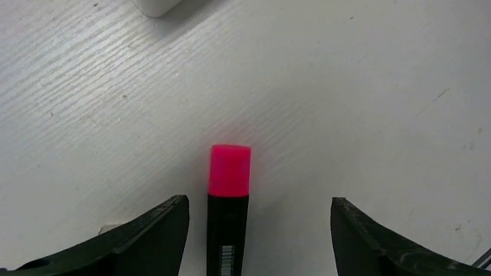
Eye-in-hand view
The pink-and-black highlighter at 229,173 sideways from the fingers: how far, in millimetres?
left: 21 mm
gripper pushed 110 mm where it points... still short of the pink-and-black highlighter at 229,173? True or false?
false
